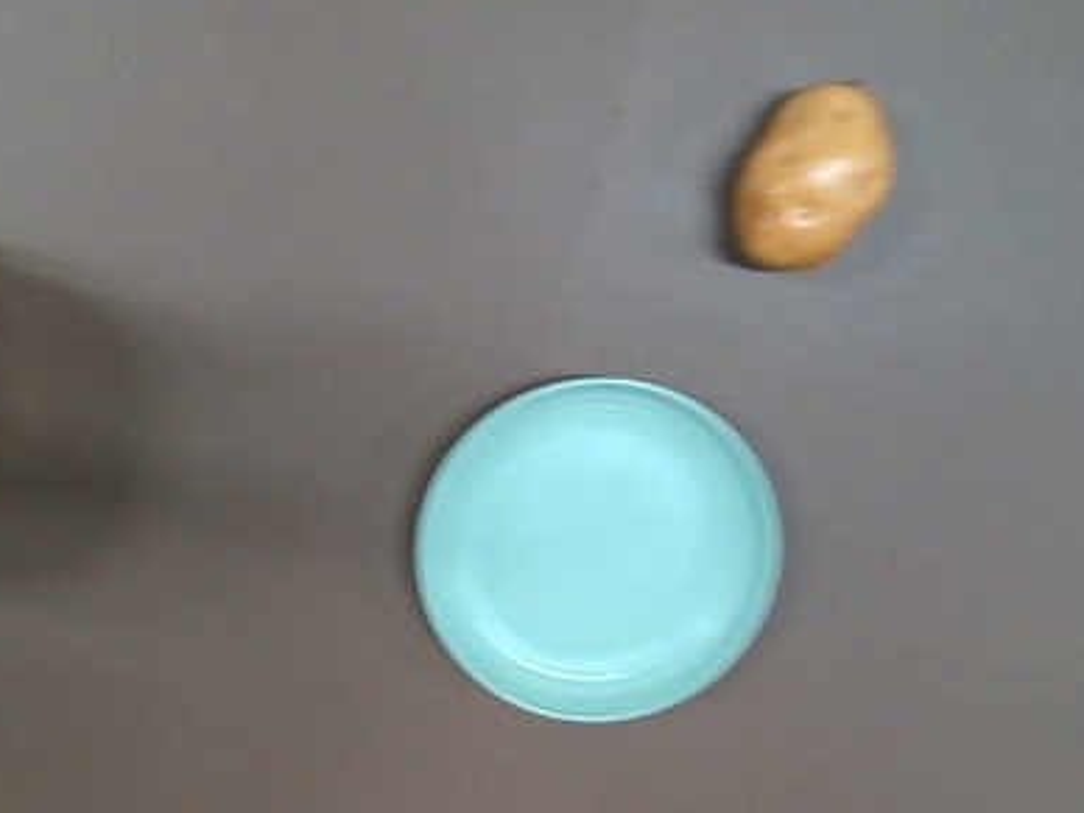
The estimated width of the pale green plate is 20.3 centimetres.
